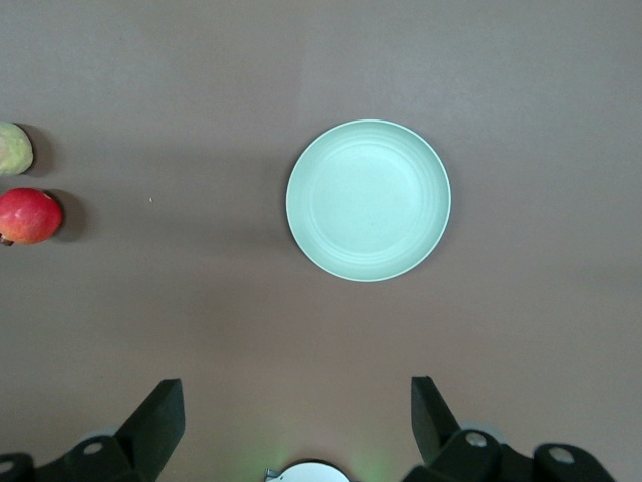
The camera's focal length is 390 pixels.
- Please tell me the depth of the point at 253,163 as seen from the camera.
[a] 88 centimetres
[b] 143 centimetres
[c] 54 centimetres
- c
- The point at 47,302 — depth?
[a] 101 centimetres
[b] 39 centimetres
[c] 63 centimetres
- c
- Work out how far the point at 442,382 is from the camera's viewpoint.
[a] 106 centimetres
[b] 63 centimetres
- b
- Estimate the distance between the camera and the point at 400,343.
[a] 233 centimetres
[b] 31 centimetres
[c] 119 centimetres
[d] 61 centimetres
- d
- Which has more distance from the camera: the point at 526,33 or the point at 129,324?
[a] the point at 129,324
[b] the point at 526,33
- a
